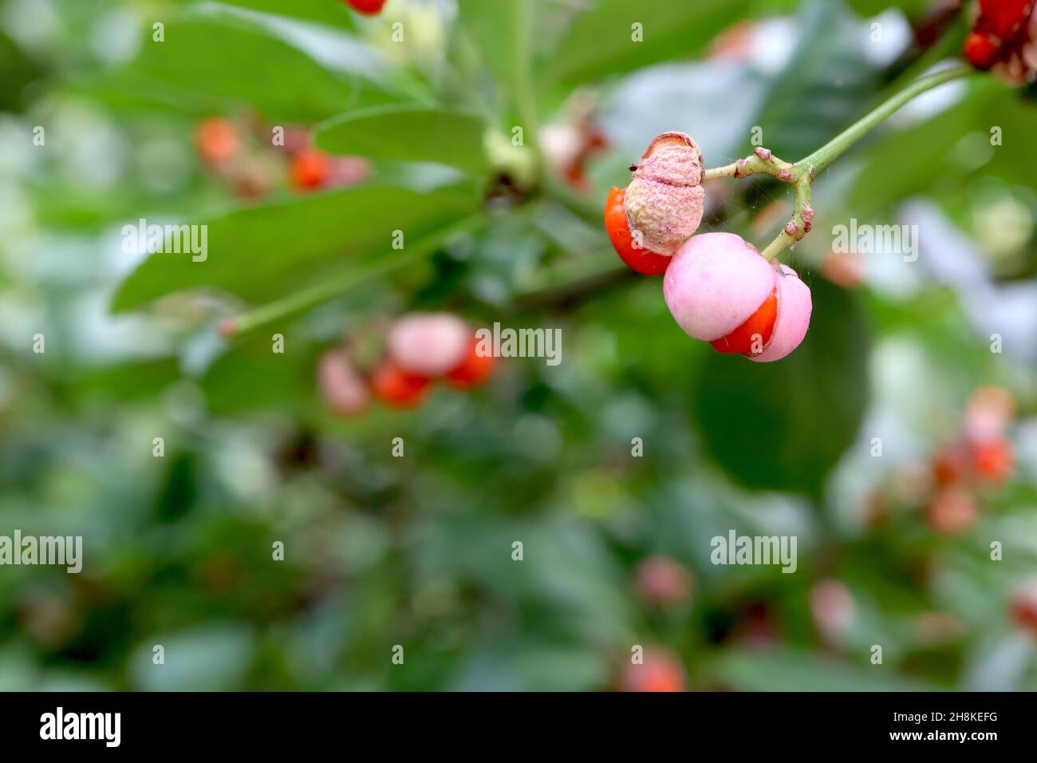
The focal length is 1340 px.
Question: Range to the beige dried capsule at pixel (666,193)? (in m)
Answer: 0.090

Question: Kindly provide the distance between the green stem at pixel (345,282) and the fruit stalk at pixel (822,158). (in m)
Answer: 0.053

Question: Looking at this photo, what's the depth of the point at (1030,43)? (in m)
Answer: 0.103

